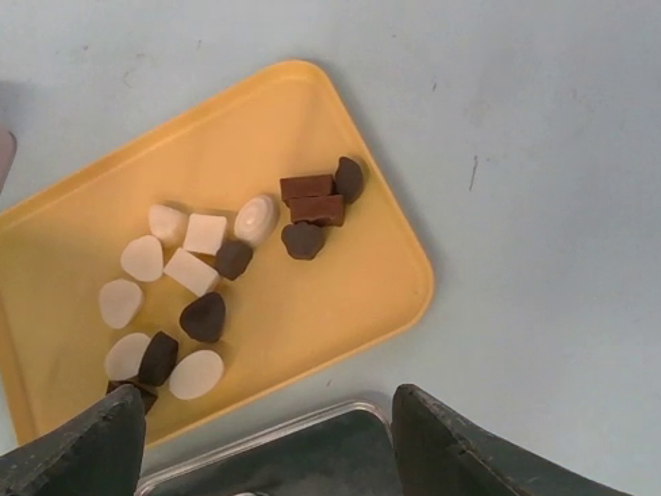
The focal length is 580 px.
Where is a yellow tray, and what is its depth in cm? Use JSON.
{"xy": [312, 310], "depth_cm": 38.7}
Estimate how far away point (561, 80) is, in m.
0.382
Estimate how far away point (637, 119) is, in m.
0.365
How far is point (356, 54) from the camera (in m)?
0.425
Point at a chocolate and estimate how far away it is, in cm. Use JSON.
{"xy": [202, 318], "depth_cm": 38.6}
